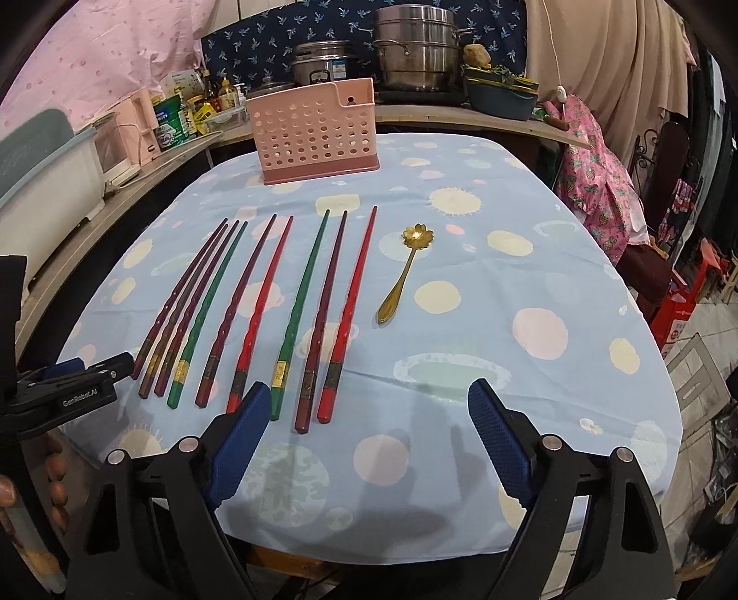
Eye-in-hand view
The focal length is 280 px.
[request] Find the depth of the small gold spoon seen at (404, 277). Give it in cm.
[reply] ~23.4 cm
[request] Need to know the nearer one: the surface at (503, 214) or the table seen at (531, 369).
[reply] the table seen at (531, 369)
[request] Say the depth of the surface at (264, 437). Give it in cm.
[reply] ~15.2 cm
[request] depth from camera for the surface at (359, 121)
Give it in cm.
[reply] ~34.3 cm
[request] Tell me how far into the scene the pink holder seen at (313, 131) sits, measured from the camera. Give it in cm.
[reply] ~34.7 cm
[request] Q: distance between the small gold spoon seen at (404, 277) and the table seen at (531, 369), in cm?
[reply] ~12.4 cm
